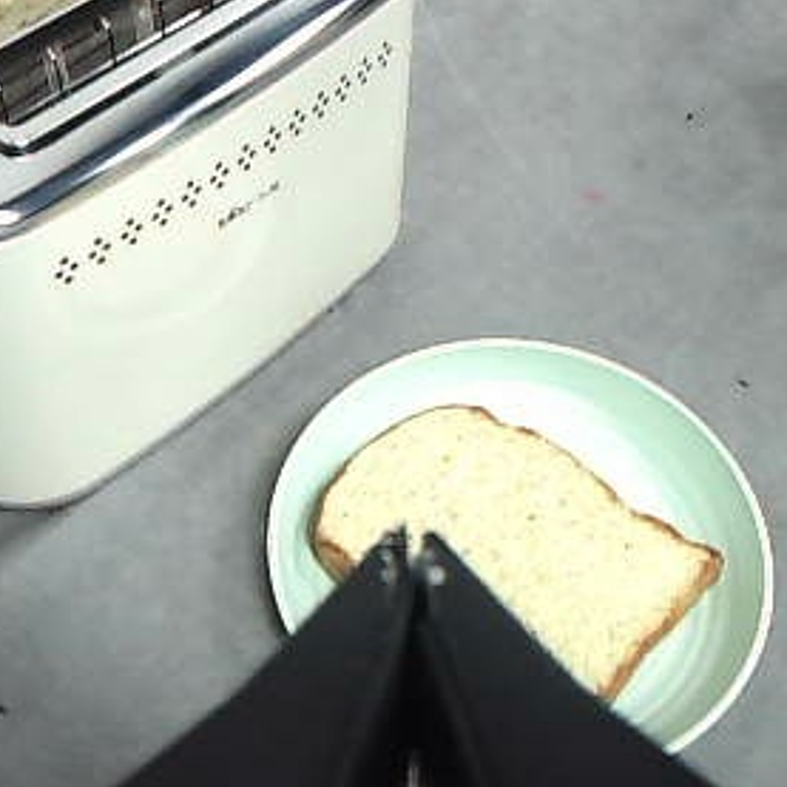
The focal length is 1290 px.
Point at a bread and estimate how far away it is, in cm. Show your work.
Pixel: (595, 575)
Opposite edges: (346, 464), (684, 615)
Size in the image = sqrt((684 - 346)^2 + (615 - 464)^2) = 370 px
Real size: about 14.9 cm
Depth = focal length * real size / size in the image = 1290 * 14.9 / 370 = 51.9 cm
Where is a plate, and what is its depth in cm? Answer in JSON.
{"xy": [637, 438], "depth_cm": 56.4}
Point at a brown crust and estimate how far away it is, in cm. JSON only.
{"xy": [620, 680], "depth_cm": 49.1}
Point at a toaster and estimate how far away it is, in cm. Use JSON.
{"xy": [52, 240], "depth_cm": 41.6}
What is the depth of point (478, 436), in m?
0.555
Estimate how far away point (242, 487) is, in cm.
55.0
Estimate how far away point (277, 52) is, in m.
0.455
